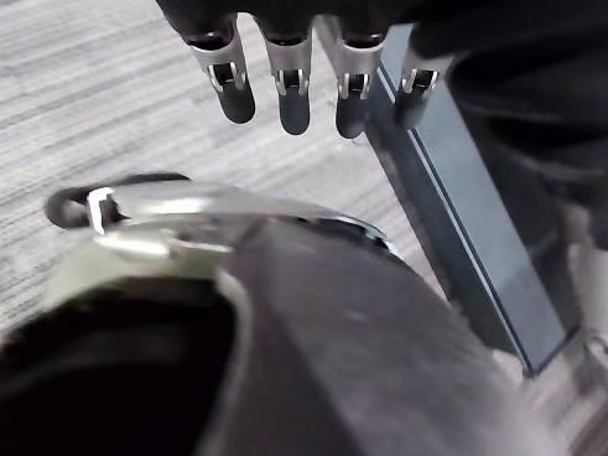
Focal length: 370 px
the grey floor near (42, 72) camera distance = 0.525 meters
farther object (the spot at pixel (372, 26) | the spot at pixel (144, 174)) = the spot at pixel (144, 174)
the spot at pixel (67, 82) depth = 0.534 meters
far object the spot at pixel (195, 133) vs the spot at pixel (276, 34) = the spot at pixel (195, 133)
